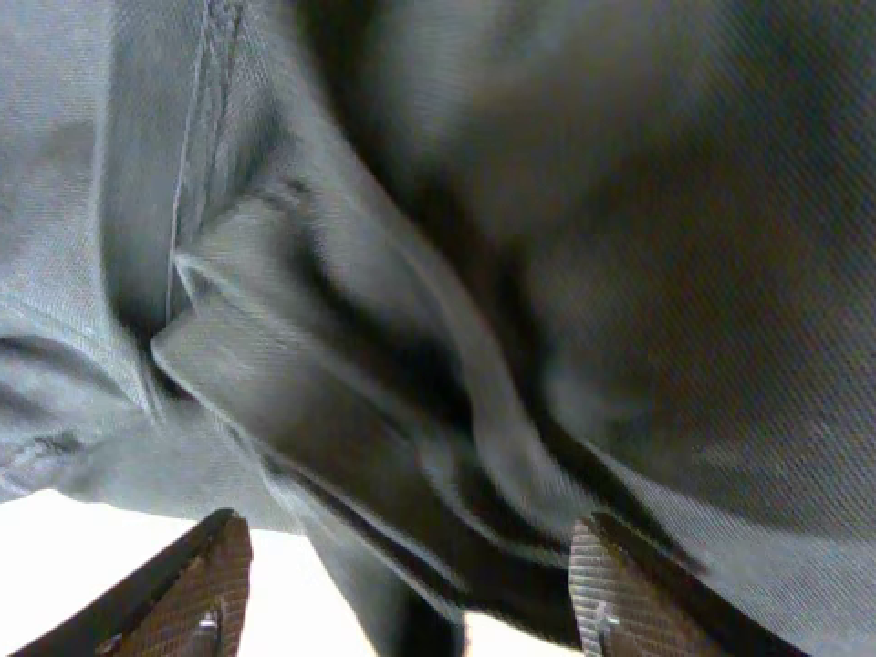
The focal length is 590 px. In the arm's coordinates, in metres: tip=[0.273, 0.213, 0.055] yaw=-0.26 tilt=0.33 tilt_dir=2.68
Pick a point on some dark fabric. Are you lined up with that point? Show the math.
Dark fabric: pixel (477, 267)
Where the gripper would land: (470, 418)
Gap right in the image ≈ -0.001 m
Gap up in the image ≈ 0.035 m
Image right, in the arm's axes = (cos(yaw), sin(yaw)) = (cos(-0.26), sin(-0.26)) = (0.966, -0.257)
Image up, in the arm's axes = (-sin(yaw), cos(yaw)) = (0.257, 0.966)
Move = gap right × image right + gap up × image up = -0.001 × (0.966, -0.257) + 0.035 × (0.257, 0.966) = (0.008, 0.034) m
Goal = tip + move = (0.273, 0.213) + (0.008, 0.034) = (0.281, 0.247) m
Distance to move = √(0.008² + 0.034²) = 0.035 m
Lined up (within 0.02 m)? 0.035 ≥ 0.02, so no
